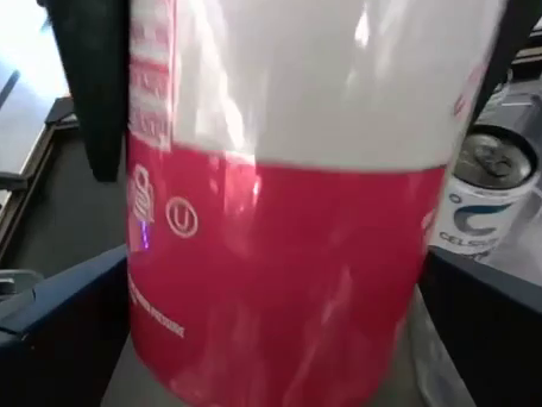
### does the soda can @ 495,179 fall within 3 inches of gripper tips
no

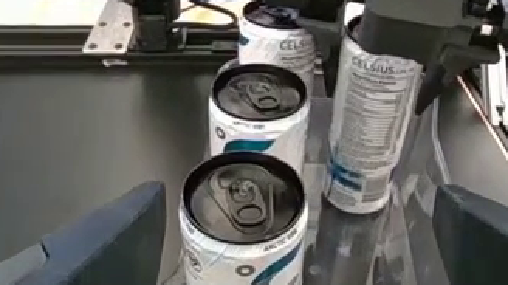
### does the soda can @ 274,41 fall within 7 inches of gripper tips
no

